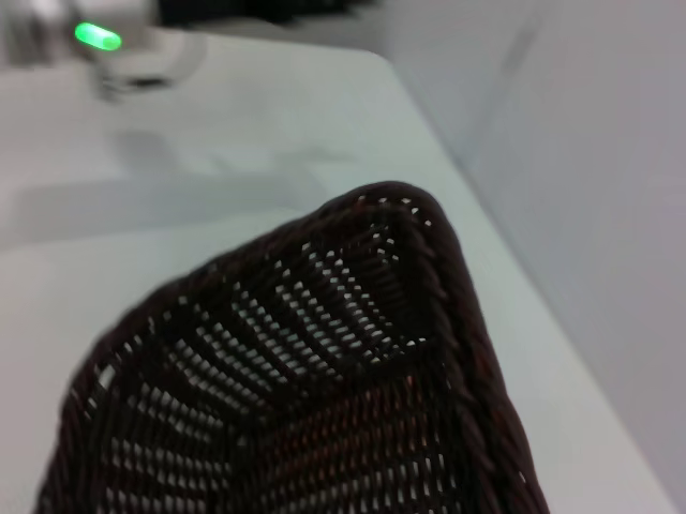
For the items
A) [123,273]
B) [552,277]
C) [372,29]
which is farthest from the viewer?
[372,29]

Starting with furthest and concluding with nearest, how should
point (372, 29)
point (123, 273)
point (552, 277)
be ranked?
1. point (372, 29)
2. point (552, 277)
3. point (123, 273)

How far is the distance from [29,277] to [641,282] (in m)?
0.468

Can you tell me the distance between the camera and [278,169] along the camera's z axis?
1.943 ft

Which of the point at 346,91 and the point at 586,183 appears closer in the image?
the point at 586,183

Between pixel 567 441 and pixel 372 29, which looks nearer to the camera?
pixel 567 441

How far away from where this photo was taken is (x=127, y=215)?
50.4 cm

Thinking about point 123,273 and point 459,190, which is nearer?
point 123,273

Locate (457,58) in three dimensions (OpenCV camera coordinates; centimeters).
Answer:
(11.5, -21.6, 70.2)

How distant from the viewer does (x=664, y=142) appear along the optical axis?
19.43 inches

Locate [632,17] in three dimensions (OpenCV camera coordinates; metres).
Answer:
(0.215, -0.184, 0.498)

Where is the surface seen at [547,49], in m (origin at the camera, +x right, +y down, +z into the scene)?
(0.176, -0.187, 0.586)

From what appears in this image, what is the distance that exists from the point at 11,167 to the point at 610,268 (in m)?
0.493

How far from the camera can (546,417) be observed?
549 mm

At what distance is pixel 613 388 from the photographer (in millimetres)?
579

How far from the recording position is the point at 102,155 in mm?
535

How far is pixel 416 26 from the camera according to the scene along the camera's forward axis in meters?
0.756

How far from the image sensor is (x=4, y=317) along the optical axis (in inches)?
16.79

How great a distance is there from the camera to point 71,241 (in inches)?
18.69

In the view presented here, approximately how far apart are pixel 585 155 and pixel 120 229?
389 millimetres

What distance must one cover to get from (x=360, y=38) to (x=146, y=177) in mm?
397

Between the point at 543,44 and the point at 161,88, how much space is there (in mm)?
359

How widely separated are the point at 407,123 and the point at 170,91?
0.853 feet
